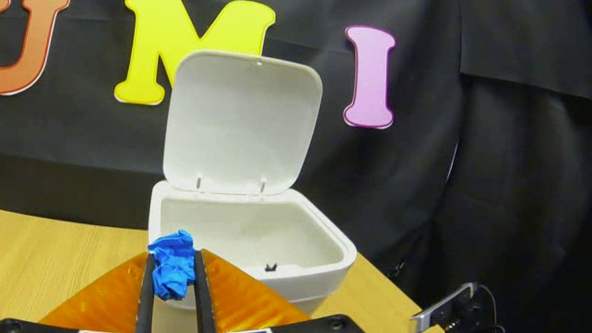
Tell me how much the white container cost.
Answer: I can't tell from the photo.
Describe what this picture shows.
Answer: A gripper with orange fingers holds a crumpled blue item in front of an open white container on a wooden surface, with colourful letters on a black backdrop behind it.
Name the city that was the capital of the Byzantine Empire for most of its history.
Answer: It was Constantinople, now called Istanbul.
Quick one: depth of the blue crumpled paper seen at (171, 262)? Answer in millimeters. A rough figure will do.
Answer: 122
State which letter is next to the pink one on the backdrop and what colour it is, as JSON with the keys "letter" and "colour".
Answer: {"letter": "M", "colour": "yellow"}
